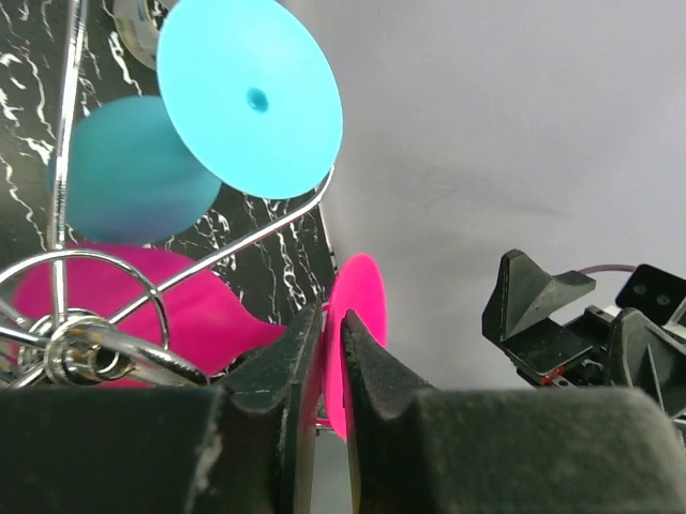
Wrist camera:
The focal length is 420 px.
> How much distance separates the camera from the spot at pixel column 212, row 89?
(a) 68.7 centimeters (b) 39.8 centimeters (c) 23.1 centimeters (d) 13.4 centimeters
d
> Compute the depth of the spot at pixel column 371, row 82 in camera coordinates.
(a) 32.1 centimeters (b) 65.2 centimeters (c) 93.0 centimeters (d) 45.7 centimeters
b
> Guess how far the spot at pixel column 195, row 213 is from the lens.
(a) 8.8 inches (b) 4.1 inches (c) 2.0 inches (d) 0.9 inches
a
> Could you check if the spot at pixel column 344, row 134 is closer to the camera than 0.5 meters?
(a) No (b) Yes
a
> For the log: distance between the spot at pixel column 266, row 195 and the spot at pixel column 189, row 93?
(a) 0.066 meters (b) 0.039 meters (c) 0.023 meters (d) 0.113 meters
b
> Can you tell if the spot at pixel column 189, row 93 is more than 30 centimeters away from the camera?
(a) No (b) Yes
a
